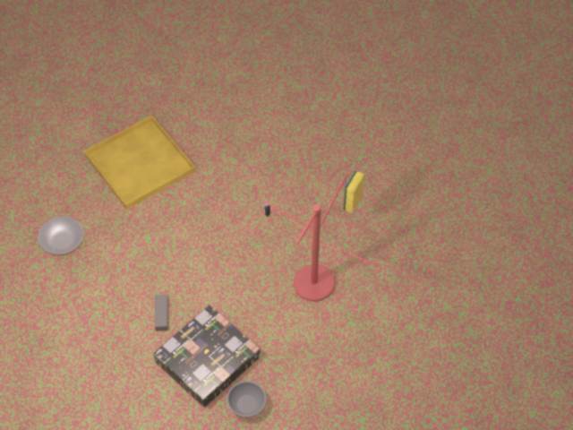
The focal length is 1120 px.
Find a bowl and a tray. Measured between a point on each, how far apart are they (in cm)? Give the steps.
Bowl: pixel (61, 235), depth ≈ 302.8 cm
Tray: pixel (139, 161), depth ≈ 317.3 cm
Difference across the image ≈ 28.2 cm
Depth difference = 317.3 − 302.8 = 14.5 cm
Distance = √(difference across the image² + depth difference²) = √(28.2² + 14.5²) = 31.7 cm
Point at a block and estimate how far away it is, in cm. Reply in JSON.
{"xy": [161, 313], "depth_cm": 286.5}
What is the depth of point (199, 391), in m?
2.709
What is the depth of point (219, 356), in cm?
276.4
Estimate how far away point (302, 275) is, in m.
2.942
